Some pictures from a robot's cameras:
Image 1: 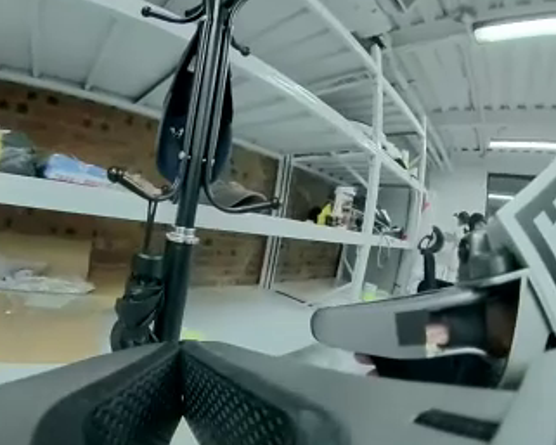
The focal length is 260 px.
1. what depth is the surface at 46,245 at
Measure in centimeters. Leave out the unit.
51.9
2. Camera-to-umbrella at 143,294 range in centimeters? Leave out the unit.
30.2
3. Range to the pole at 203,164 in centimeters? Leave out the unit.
38.7
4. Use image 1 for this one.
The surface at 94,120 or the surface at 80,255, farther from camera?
surface at 94,120
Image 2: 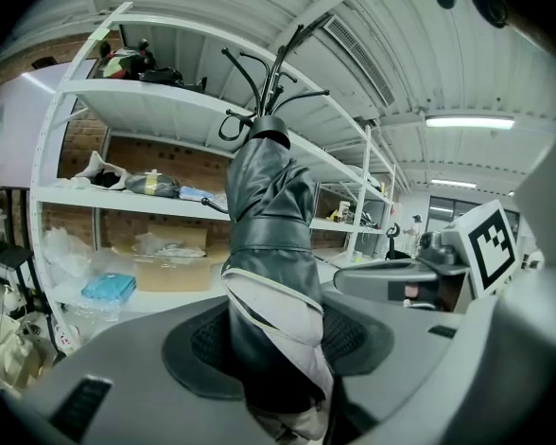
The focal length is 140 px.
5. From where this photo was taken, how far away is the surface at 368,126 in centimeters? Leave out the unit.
107.0
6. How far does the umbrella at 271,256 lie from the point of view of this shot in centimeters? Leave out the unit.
8.7
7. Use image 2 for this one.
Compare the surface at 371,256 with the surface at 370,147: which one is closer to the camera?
surface at 370,147
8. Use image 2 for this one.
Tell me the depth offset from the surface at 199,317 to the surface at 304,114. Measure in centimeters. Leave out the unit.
92.3
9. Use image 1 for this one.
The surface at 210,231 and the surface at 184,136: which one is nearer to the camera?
surface at 184,136
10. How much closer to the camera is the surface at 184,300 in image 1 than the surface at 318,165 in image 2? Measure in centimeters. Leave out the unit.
61.2
